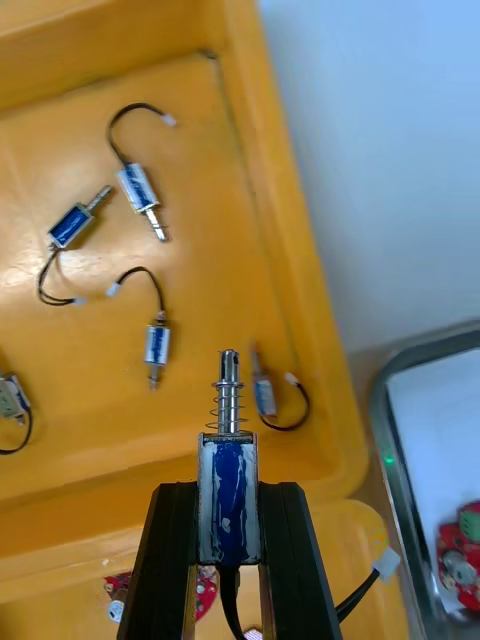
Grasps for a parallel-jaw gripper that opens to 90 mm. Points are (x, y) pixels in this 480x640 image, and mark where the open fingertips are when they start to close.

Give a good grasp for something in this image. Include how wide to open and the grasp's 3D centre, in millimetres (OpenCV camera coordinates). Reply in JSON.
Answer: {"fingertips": [[133, 353], [183, 359]], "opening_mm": 36, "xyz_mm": [-52, 34, 284]}

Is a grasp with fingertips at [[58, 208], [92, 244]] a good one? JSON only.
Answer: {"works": true}

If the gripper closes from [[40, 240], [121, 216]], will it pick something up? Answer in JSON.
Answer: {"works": true}

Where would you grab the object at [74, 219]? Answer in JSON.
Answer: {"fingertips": [[66, 195], [105, 235]]}

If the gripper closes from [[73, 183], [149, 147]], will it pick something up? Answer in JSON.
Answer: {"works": false, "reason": "slips"}

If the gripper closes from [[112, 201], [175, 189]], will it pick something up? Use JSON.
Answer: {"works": true}

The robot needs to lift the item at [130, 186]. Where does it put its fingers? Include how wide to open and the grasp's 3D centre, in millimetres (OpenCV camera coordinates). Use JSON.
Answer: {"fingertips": [[125, 218], [173, 192]], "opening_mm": 37, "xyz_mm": [-55, -71, 268]}

